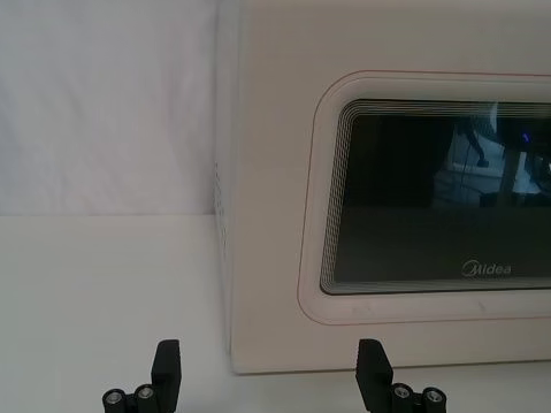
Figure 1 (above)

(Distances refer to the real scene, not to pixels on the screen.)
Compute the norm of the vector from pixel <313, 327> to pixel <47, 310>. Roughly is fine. Roughly 221 mm
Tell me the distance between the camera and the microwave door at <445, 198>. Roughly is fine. Roughly 282 mm
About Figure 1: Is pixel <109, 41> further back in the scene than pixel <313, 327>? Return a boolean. True
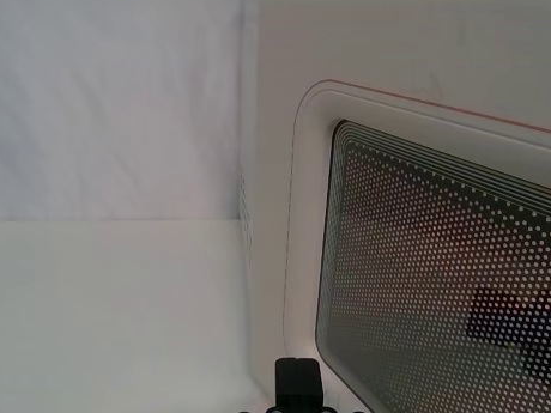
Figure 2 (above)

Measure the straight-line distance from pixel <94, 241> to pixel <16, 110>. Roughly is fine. Roughly 156 mm
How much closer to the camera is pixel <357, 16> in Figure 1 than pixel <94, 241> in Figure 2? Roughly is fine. 270 mm
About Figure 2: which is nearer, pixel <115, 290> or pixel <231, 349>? Pixel <231, 349>
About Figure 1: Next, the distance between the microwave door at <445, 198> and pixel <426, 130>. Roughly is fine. Roughly 48 mm
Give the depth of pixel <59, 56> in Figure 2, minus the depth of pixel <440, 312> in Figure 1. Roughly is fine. 159 mm
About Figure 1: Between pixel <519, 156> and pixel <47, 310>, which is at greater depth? Pixel <47, 310>
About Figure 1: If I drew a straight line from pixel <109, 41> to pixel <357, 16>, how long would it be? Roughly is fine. Roughly 331 mm
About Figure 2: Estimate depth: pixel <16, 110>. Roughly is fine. Roughly 482 mm
